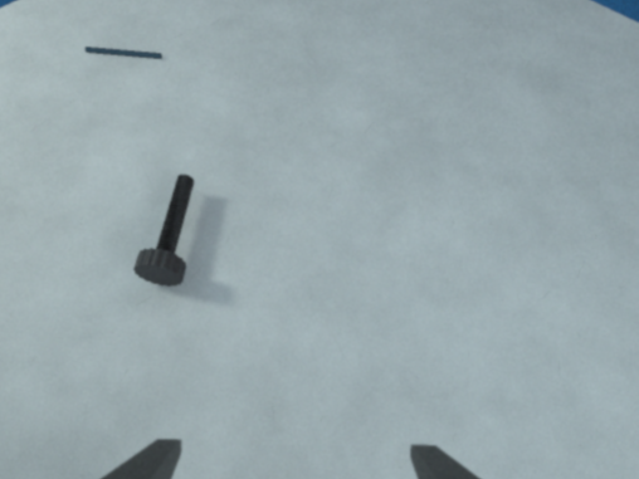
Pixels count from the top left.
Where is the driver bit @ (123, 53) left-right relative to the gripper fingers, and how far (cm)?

left 14.6 centimeters

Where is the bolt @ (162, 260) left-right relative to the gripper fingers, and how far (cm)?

left 7.6 centimeters

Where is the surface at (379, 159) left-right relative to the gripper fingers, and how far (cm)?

right 6.1 centimeters

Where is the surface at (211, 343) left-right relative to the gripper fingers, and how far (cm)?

left 5.0 centimeters

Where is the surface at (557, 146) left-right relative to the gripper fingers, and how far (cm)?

right 20.3 centimeters

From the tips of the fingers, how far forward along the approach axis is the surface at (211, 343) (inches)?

4.5 inches

